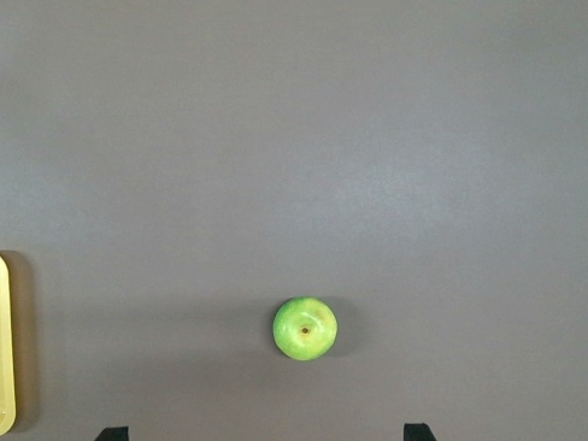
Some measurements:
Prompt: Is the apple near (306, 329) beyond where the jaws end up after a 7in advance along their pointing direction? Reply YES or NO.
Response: YES

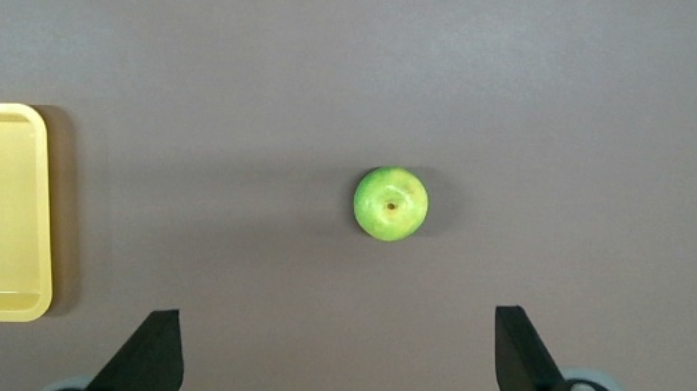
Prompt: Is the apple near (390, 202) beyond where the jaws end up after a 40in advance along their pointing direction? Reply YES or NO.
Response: NO

